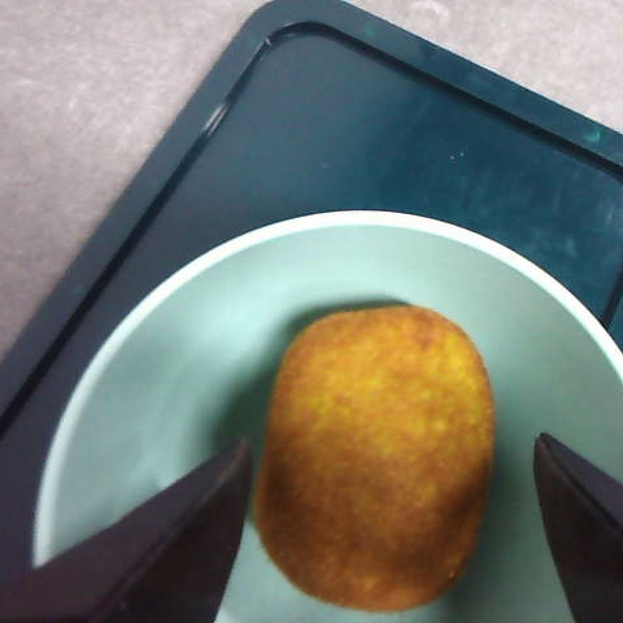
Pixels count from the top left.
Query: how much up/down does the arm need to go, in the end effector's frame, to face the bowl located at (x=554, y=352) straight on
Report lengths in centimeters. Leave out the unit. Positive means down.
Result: -1.5
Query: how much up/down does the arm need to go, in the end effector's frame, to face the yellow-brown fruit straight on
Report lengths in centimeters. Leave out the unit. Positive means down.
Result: 0.5
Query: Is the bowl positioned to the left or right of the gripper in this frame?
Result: right
